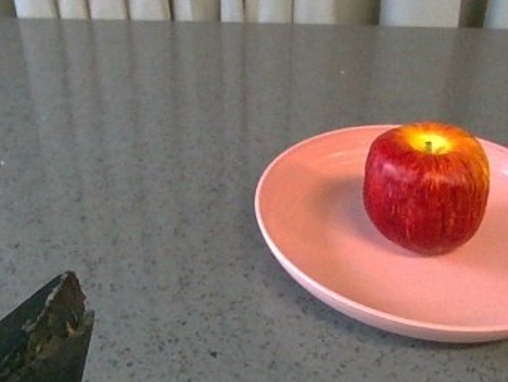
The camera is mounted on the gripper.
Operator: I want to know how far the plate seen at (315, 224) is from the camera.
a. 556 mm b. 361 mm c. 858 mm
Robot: b
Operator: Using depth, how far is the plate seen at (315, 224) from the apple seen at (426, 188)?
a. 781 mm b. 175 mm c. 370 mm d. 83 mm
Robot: d
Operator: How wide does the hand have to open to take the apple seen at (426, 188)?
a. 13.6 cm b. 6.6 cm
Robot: b
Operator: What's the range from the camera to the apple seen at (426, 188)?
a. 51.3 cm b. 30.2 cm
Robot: b
